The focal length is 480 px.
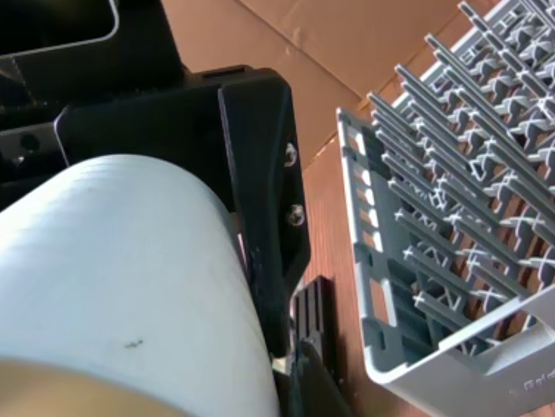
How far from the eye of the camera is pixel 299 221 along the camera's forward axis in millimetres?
151

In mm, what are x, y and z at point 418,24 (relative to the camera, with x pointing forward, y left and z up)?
(789, -233, 304)

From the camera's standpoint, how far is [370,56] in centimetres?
83.6

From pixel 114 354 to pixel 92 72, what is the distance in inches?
4.14

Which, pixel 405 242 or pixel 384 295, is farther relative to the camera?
pixel 405 242

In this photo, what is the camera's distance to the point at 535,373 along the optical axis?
0.33 metres

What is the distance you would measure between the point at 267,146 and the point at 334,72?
30.79 inches

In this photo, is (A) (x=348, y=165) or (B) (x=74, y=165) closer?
(B) (x=74, y=165)

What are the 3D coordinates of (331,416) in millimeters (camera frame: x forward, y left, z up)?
(68, -8, -30)

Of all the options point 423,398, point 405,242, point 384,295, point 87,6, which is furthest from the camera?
point 405,242

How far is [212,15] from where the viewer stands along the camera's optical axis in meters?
0.85

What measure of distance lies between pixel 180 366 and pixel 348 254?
0.61m

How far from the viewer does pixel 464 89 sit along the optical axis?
0.55 metres

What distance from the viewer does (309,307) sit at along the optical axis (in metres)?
0.65

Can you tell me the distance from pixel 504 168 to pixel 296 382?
0.48m

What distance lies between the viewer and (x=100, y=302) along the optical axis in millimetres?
77

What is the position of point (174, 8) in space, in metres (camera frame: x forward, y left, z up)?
(0.854, 0.186, 0.360)

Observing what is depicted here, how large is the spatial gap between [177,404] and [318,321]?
56.3cm

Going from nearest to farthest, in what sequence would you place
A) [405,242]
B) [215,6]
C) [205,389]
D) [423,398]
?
[205,389] < [423,398] < [405,242] < [215,6]

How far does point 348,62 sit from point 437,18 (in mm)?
162

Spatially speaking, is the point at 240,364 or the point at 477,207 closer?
the point at 240,364

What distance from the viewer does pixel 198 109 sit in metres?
0.14

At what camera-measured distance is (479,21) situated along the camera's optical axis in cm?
60.0
